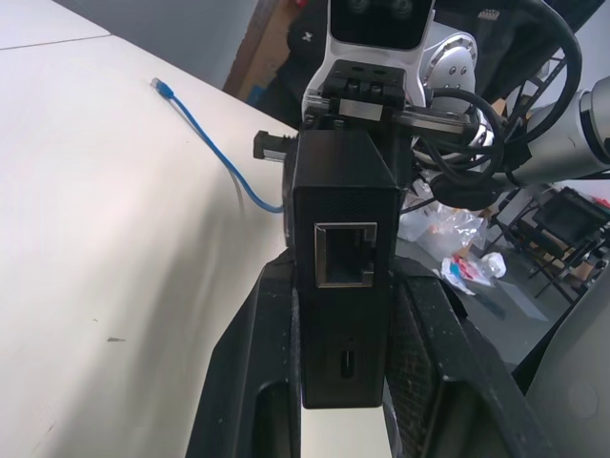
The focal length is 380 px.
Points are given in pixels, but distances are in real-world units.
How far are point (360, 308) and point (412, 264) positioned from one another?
16mm

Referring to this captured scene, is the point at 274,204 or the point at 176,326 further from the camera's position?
the point at 274,204

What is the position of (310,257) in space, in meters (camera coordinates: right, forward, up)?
(0.001, 0.076, -0.005)

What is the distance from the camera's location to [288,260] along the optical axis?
89mm

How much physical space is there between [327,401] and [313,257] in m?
0.04

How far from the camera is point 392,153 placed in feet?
0.52

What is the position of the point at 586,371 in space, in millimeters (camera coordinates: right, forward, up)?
(208, 275, -104)

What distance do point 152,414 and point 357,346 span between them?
0.13 metres

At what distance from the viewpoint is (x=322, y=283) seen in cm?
7.7

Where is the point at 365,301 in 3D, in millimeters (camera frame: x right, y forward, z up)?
(13, 78, -15)

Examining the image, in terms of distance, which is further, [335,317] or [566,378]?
[566,378]

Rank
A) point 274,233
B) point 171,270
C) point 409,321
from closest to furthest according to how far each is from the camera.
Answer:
point 409,321 < point 171,270 < point 274,233

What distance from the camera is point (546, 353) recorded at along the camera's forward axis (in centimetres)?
32.1

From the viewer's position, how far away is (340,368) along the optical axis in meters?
0.08

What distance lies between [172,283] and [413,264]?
185 millimetres

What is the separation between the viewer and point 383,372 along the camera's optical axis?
3.30 inches

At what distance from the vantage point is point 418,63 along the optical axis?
16.9 cm

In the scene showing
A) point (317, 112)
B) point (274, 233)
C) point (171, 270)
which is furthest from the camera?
point (274, 233)

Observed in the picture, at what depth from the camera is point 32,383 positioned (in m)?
0.15

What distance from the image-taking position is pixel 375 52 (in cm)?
17.0

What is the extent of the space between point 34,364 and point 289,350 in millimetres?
154

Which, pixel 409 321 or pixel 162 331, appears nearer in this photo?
pixel 409 321

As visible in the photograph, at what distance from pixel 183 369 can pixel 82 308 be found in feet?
0.20
